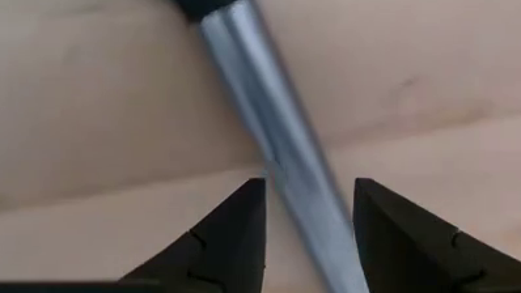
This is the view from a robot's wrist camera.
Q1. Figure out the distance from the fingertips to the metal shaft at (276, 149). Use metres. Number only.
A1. 0.019

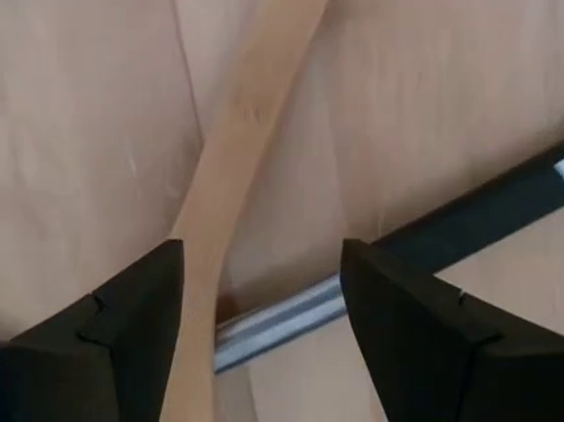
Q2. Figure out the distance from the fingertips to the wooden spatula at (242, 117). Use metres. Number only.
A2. 0.058

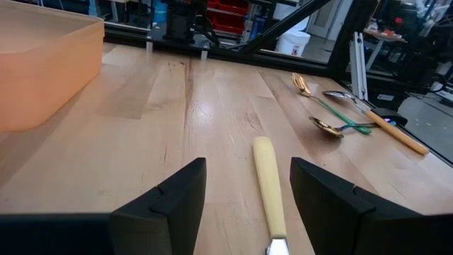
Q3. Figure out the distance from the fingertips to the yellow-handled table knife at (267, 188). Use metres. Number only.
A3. 0.078

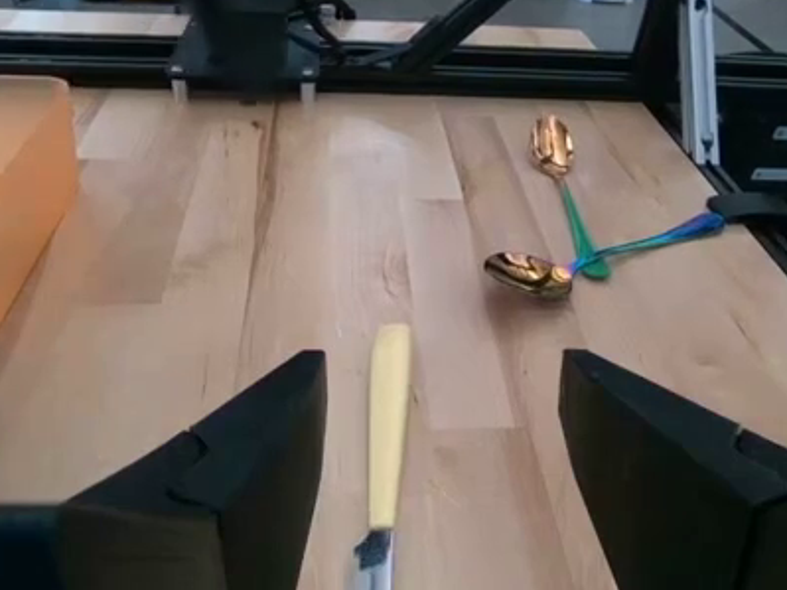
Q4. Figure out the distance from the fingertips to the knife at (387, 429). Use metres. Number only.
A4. 0.186

